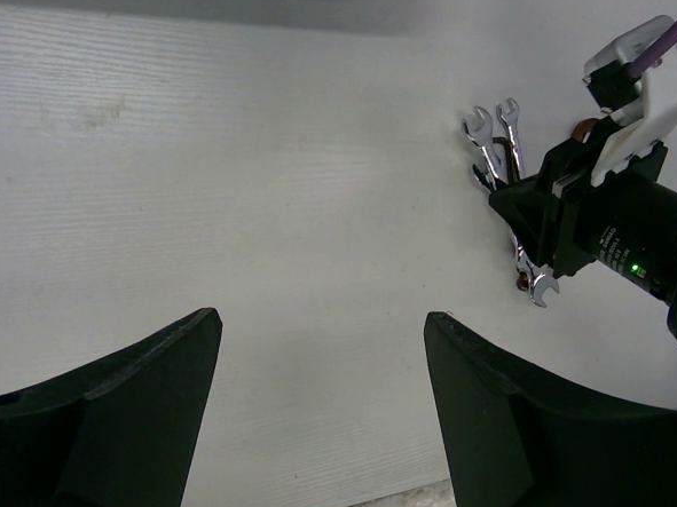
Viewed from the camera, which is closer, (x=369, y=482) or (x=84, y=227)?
(x=84, y=227)

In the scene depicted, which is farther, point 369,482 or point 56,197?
point 369,482

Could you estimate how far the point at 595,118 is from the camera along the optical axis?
0.417 m

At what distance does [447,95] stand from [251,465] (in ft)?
1.108

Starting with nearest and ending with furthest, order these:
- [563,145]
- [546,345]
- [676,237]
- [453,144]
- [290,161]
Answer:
[676,237] → [563,145] → [290,161] → [453,144] → [546,345]

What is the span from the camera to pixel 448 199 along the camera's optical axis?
1.248 feet

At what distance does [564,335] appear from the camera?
0.444 metres

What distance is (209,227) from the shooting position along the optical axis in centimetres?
31.8

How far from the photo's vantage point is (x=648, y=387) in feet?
1.635

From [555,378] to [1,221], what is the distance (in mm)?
318

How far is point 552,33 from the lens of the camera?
1.297 feet

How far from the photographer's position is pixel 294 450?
0.361m

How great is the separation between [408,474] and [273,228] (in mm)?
257

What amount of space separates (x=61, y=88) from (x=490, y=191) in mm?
327

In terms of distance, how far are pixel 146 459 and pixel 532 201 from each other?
1.000 feet

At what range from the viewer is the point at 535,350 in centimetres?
43.4

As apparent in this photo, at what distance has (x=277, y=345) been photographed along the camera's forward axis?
1.133 ft

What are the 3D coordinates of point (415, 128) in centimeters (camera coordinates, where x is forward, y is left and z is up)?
(36.2, -6.2, 10.0)

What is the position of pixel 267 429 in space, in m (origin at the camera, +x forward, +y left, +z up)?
(0.351, 0.056, -0.140)

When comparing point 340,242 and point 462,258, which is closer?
point 340,242

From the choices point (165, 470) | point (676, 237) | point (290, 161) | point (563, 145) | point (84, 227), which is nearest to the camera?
point (165, 470)

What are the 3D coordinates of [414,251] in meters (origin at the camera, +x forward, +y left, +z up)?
(0.375, -0.063, 0.002)

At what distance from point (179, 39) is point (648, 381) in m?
0.575
